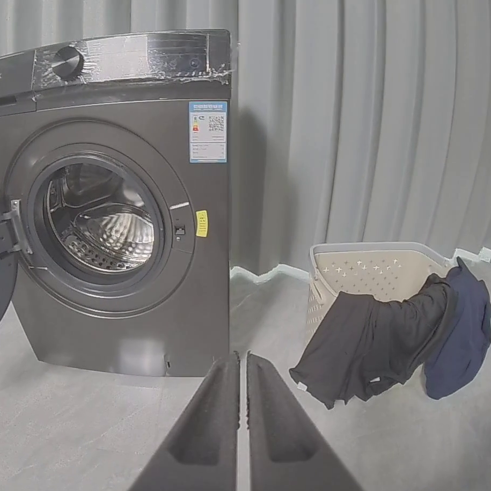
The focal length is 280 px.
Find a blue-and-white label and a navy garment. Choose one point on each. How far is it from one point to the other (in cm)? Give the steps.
Blue-and-white label: pixel (206, 117), depth ≈ 48.2 cm
Navy garment: pixel (453, 363), depth ≈ 51.9 cm
Difference across the image ≈ 79.9 cm
Depth difference = 51.9 − 48.2 = 3.7 cm
Straight-line distance = √(difference across the image² + depth difference²) = √(79.9² + 3.7²) = 80.0 cm
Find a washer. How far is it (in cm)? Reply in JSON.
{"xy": [88, 211], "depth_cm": 85.6}
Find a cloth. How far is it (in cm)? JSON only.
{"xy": [367, 346], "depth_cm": 50.6}
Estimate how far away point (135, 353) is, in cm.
66.2
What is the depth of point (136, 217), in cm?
86.0
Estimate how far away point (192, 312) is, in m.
0.621
